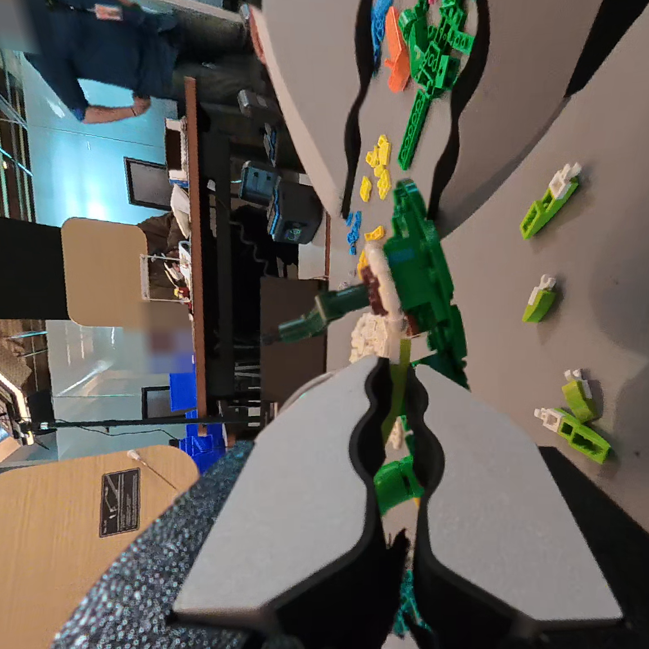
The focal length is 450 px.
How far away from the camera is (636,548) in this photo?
0.198 feet

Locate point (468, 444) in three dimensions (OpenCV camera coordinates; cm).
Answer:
(3.1, 2.6, 8.8)

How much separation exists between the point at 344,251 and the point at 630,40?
0.348 meters

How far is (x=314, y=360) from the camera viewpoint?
65.9 centimetres

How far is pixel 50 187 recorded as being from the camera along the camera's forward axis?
3.843 metres

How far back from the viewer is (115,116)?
308.6cm

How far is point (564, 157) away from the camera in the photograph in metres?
0.196

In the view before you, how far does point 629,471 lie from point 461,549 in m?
0.123

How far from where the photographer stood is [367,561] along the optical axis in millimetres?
65

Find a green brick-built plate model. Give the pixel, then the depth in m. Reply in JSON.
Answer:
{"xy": [423, 272], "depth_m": 0.133}

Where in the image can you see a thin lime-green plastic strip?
(402, 361)

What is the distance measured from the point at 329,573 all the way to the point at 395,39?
39.8cm

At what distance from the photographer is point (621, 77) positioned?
17.2 centimetres

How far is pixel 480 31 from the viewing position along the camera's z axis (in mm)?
115

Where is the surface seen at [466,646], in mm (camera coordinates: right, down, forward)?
(23, 53, 63)
